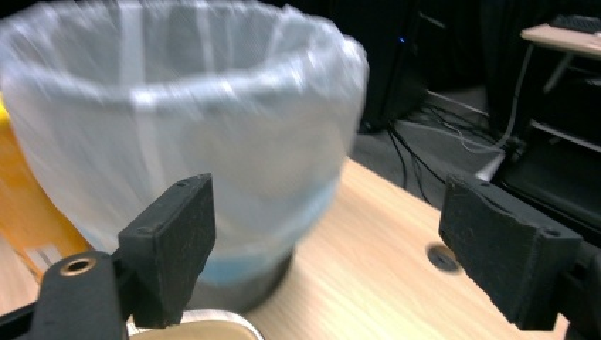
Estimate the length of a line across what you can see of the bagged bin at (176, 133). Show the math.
Actual size ≈ 22.2 cm
Edge pixels: (26, 155), (346, 155)
Apparent size = 346 − 26 = 320 px
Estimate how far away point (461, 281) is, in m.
0.40
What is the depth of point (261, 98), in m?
0.16
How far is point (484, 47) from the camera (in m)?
1.80
